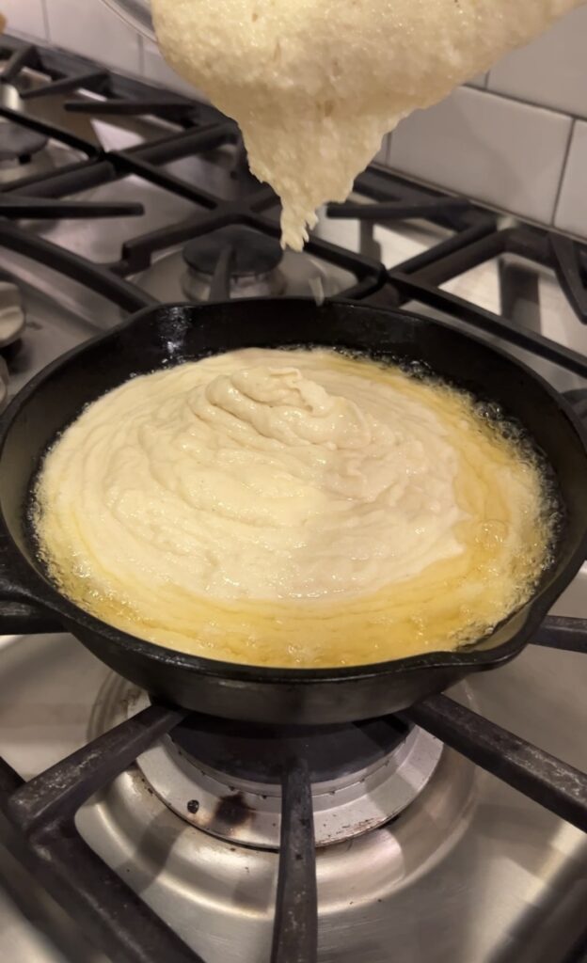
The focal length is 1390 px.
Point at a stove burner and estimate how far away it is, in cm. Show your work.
Position in the image: (258, 762)
Opposite edges: (139, 767), (431, 773)
Size in the image = sqrt((431 - 139)**2 + (773 - 767)**2) = 292 px
True size ~ 11.7 cm
Distance = focal length * true size / size in the image = 1390 * 11.7 / 292 = 55.7 cm
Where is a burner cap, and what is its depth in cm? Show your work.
Position in the image: (286, 741)
Opposite edges: (170, 737), (398, 746)
Size in the image = sqrt((398 - 170)**2 + (746 - 737)**2) = 228 px
True size ~ 9.1 cm
Distance = focal length * true size / size in the image = 1390 * 9.1 / 228 = 55.5 cm
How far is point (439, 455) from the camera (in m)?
0.659
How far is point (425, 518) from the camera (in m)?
0.617
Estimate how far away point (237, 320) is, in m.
0.720
